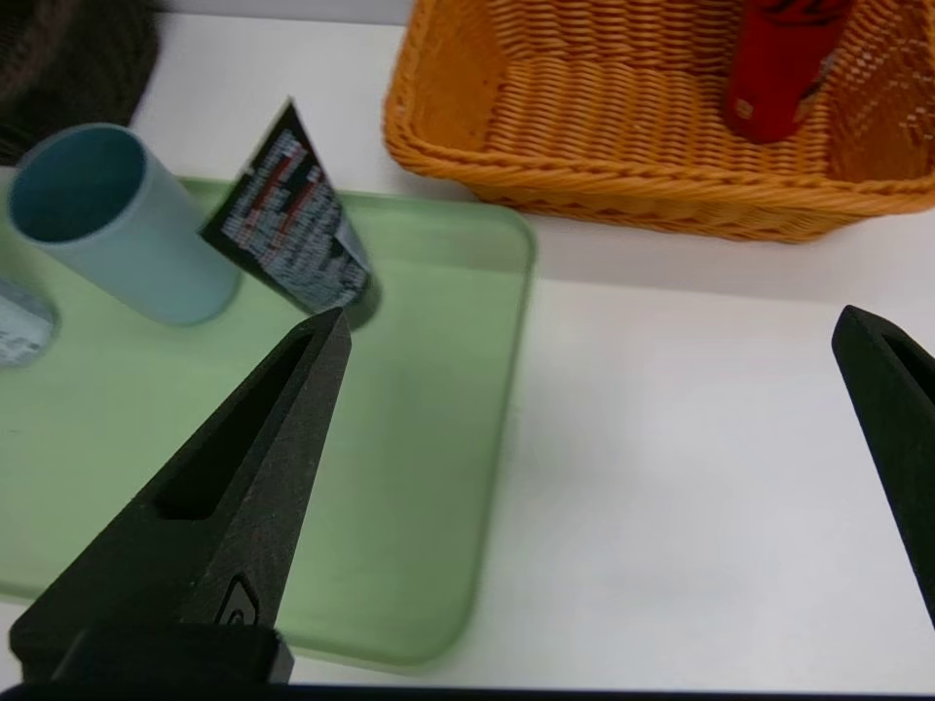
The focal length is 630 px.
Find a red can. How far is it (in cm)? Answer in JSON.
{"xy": [778, 68], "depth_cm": 35.1}
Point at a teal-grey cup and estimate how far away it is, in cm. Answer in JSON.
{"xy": [126, 229], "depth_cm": 29.7}
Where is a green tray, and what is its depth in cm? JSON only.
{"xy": [151, 439], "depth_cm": 36.3}
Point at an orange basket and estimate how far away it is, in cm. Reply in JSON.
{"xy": [647, 185], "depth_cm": 31.2}
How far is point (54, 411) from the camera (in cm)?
37.2
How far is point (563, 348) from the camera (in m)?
0.374
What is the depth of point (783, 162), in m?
0.404
